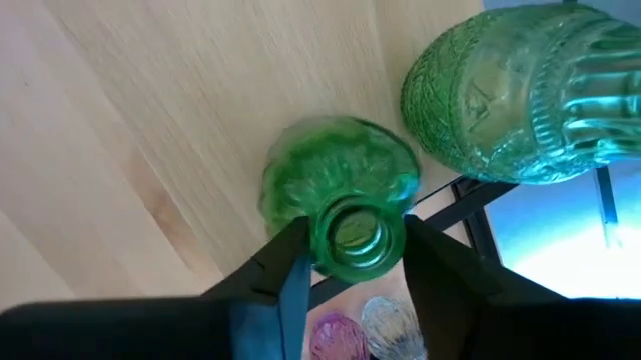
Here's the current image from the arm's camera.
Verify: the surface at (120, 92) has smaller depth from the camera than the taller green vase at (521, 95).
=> No
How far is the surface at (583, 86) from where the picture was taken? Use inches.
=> 3.8 inches
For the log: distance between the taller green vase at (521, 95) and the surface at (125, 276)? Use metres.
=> 0.332 metres
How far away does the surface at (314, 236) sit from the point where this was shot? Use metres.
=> 0.101 metres
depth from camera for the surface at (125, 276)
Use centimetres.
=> 29.8 centimetres
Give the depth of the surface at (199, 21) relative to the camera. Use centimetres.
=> 14.6 centimetres
